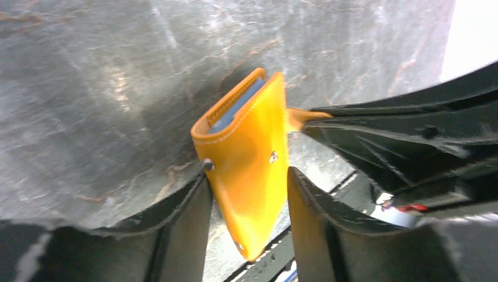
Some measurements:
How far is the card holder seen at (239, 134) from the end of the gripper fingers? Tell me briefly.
0.032 metres from the fingertips.
